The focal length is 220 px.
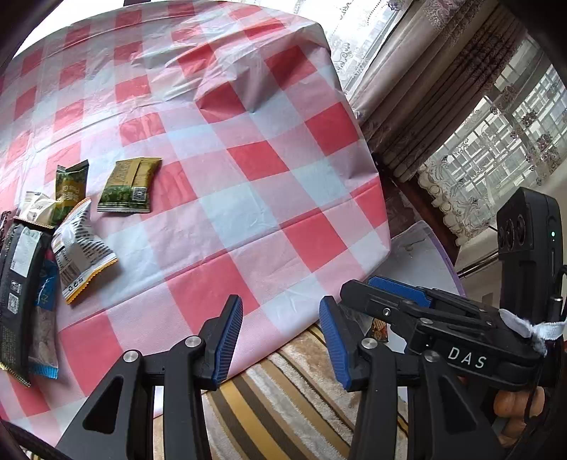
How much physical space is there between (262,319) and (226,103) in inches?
10.64

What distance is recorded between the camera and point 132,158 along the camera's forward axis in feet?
0.578

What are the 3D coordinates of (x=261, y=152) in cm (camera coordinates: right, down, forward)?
(-2.1, -11.0, 24.3)

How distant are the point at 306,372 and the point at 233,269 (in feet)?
0.317

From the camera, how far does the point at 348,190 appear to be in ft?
0.852

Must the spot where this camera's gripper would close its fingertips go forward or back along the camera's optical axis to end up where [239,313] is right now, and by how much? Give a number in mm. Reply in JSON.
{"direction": "back", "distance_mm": 20}

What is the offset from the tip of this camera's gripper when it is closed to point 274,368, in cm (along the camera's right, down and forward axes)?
(-0.4, 5.2, 0.5)

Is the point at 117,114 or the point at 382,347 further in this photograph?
the point at 117,114

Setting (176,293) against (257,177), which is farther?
(257,177)

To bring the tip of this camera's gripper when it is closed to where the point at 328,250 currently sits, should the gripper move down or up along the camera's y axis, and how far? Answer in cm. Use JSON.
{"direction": "up", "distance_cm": 2.9}

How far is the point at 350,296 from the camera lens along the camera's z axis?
0.137 meters

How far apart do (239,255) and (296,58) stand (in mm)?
266

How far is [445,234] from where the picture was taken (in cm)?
143.6

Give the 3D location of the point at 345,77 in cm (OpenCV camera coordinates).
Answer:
(33.6, -85.5, 84.1)

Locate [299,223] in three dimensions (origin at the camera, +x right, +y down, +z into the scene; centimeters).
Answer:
(2.0, -2.1, 21.6)

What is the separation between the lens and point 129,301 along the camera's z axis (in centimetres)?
13.2

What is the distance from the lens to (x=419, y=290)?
0.151m

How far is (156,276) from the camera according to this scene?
0.148 metres

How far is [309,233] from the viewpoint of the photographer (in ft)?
0.703

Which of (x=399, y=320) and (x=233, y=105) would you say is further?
(x=233, y=105)

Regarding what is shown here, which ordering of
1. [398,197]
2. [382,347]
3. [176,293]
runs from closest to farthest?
[382,347], [176,293], [398,197]

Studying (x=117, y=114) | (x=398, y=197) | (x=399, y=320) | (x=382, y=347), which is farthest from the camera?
(x=398, y=197)

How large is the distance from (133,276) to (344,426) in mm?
182

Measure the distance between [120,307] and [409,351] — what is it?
18.6 centimetres

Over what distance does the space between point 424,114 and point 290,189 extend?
148.1 cm

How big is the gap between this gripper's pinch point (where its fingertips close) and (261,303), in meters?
0.041

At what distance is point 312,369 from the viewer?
13.3 centimetres
